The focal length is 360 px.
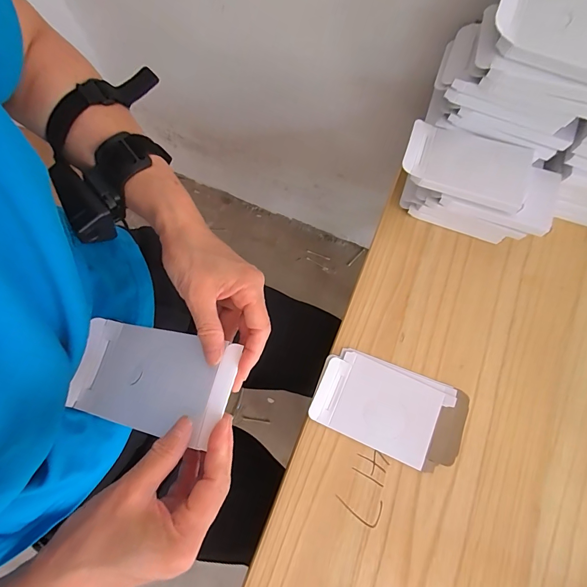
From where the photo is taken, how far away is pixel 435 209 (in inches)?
19.13

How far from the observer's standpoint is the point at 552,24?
0.348 metres

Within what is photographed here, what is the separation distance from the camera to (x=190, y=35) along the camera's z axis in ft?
2.028

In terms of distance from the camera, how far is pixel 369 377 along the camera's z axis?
0.462 m

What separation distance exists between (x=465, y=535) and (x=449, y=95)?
51.1 centimetres

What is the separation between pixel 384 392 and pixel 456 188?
10.49 inches

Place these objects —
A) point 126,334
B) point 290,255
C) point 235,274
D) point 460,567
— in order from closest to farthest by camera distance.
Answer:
point 235,274 → point 126,334 → point 460,567 → point 290,255

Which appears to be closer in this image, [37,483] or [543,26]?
[37,483]

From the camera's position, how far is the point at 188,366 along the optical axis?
0.996ft

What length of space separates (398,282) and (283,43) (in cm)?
41.6

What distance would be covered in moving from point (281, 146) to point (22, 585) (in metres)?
0.728

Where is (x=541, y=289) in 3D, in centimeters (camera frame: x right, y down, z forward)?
(34.0, -0.5, 49.3)

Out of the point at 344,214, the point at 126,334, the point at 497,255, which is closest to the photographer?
the point at 126,334

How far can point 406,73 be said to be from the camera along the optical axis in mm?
513

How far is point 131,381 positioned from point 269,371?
0.260 meters

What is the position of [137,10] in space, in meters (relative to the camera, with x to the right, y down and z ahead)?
(-0.263, -0.476, 0.606)

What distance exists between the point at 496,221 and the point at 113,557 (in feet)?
1.647

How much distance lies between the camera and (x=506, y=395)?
46.3cm

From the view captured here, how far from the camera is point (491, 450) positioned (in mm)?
442

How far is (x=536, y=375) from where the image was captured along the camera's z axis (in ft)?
1.535

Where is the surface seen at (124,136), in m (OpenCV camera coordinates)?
(-0.134, -0.124, 0.286)

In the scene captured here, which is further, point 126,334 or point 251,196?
point 251,196

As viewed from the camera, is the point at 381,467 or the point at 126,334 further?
the point at 381,467
